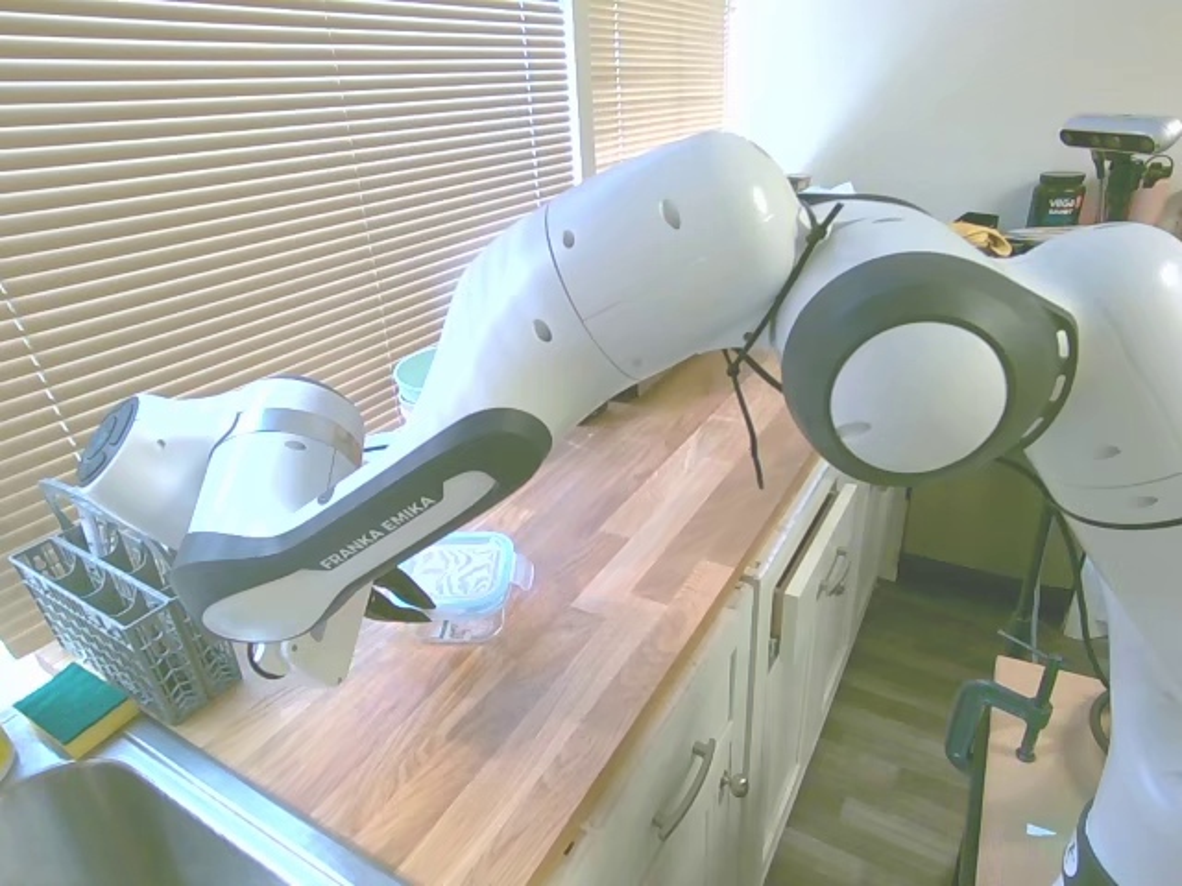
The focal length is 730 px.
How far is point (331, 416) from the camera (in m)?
0.491
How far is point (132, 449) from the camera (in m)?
0.461
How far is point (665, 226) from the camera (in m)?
0.339
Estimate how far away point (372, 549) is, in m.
0.409
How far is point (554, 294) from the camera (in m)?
0.359
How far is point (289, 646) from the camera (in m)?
0.570
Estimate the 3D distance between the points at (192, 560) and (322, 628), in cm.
20.7
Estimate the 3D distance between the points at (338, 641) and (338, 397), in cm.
23.2
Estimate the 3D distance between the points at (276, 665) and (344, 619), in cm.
6.7
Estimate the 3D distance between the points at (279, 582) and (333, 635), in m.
0.219
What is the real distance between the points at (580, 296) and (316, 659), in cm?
40.7
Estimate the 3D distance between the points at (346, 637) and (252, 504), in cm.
23.2
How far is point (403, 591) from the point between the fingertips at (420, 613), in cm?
4.5
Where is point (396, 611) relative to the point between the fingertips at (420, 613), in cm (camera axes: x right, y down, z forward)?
-1.2, -1.2, -4.5
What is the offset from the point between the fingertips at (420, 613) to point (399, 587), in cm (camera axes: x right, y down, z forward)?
-1.1, -3.4, -3.7
